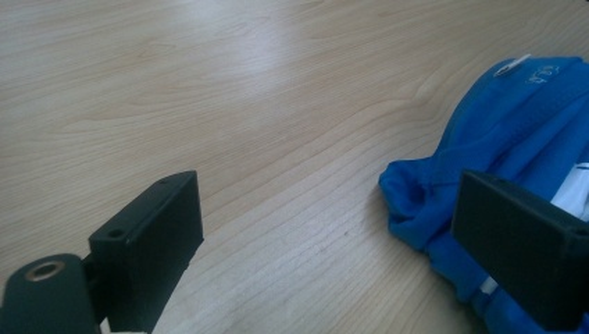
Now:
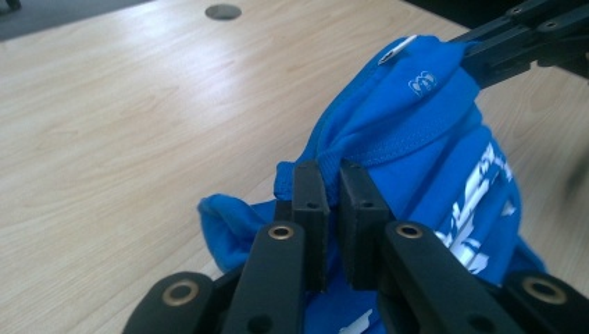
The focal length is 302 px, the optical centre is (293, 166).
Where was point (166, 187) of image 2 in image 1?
[261, 104]
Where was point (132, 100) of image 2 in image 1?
[226, 24]
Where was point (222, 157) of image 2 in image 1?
[316, 86]
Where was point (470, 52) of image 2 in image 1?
moved
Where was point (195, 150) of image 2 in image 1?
[289, 76]
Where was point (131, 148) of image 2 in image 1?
[226, 66]
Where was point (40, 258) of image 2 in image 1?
[148, 149]
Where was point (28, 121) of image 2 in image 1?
[130, 32]
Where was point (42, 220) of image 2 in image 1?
[147, 117]
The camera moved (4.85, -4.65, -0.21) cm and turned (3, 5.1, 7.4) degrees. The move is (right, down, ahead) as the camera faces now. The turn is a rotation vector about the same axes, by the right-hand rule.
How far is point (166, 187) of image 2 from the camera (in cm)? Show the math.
Match in image 1: (261, 104)
Lens distortion: small
With the camera's turn undone = (261, 104) rotated by (-3, -5.1, -7.4) degrees = (227, 126)
Disparity in x = 227 - 166 = 61 px
Pixels from centre = 227 - 293 = -66 px
Depth = (focal length * move right - pixels from centre * move ahead) / disparity = (302 * 4.85 - (-66) * (-0.21)) / 61 = (1464.7 - 13.86) / 61 = 1450.84 / 61 = 23.8 cm
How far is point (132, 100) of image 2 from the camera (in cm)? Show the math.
Match in image 1: (226, 24)
Lens distortion: small
With the camera's turn undone = (226, 24) rotated by (-3, -5.1, -7.4) degrees = (182, 51)
Disparity in x = 182 - 132 = 50 px
Pixels from centre = 182 - 293 = -111 px
Depth = (focal length * move right - pixels from centre * move ahead) / disparity = (302 * 4.85 - (-111) * (-0.21)) / 50 = (1464.7 - 23.31) / 50 = 1441.39 / 50 = 28.8 cm
